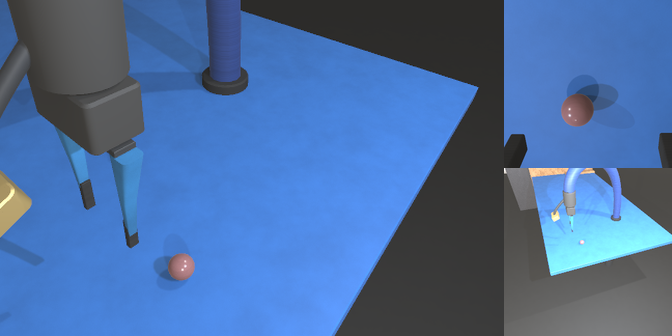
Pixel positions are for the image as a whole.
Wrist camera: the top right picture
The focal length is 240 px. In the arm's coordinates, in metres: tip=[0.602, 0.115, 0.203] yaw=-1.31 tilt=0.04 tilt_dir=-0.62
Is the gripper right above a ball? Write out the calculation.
Ball: at (577, 110)
Where the gripper would land: (600, 45)
Gap right in the image ≈ -0.021 m
Gap up in the image ≈ -0.053 m
Image right, in the arm's axes = (cos(yaw), sin(yaw)) = (cos(-1.31), sin(-1.31)) = (0.258, -0.966)
Image up, in the arm's axes = (-sin(yaw), cos(yaw)) = (0.966, 0.258)
Move = gap right · image right + gap up · image up = -0.021 · (0.258, -0.966) + (-0.053) · (0.966, 0.258) = (-0.057, 0.007) m
Target = tip + move = (0.602, 0.115) + (-0.057, 0.007) = (0.545, 0.122) m
Length of the move = √((-0.057)² + 0.007²) = 0.057 m
Lined up (within 0.02 m)? 0.057 ≥ 0.02, so no
